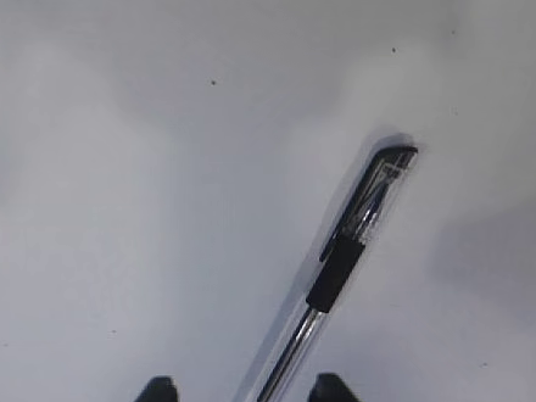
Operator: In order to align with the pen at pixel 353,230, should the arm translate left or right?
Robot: Should be right.
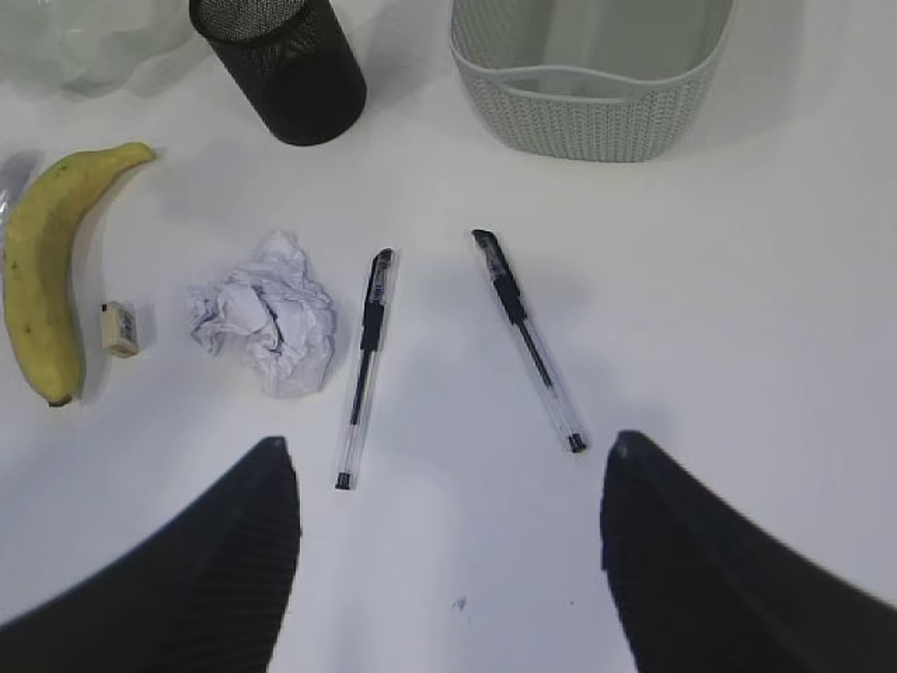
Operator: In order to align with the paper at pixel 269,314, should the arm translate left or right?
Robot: Should be left.
